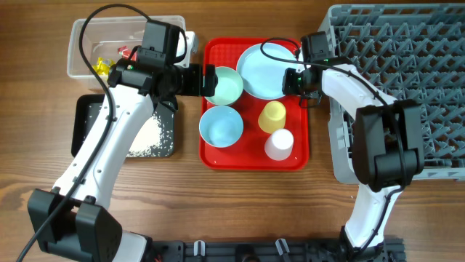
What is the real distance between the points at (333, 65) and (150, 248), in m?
0.539
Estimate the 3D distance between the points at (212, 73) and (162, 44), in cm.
15.5
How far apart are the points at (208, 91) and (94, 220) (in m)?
0.368
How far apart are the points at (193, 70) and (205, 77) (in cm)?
3.1
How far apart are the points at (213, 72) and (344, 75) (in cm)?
25.9
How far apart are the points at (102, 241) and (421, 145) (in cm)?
48.0
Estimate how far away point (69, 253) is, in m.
0.441
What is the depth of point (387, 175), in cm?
51.6
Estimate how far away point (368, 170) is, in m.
0.511
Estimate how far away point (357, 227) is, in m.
0.651
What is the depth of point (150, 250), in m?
0.696
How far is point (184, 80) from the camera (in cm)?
65.7
